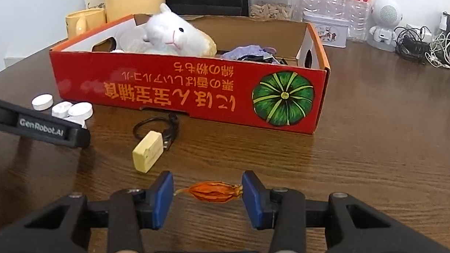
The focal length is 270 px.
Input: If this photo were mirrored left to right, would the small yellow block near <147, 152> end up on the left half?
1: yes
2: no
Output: 2
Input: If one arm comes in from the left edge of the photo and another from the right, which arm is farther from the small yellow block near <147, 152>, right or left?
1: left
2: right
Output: 2
